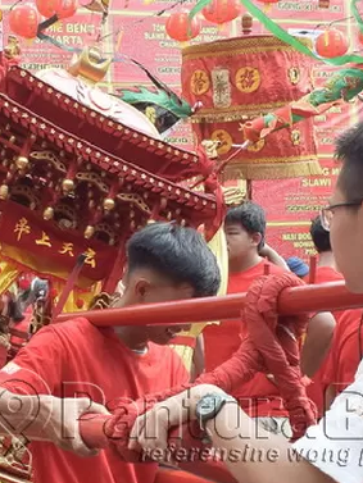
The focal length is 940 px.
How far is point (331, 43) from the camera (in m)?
8.172
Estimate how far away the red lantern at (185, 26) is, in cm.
822.7
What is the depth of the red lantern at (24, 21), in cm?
747.3
